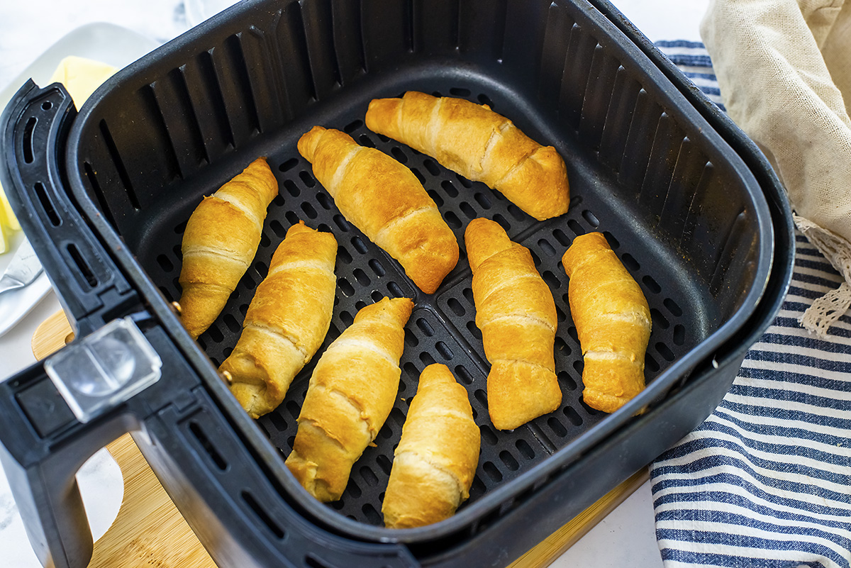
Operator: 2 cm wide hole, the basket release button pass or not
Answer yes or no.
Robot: no
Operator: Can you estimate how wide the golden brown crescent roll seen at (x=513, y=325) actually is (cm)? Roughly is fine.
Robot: 4
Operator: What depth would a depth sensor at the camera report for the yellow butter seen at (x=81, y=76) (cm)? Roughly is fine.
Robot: 68
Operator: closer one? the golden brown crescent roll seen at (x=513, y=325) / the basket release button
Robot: basket release button
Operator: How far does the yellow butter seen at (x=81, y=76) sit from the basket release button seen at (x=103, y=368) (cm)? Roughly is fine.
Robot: 27
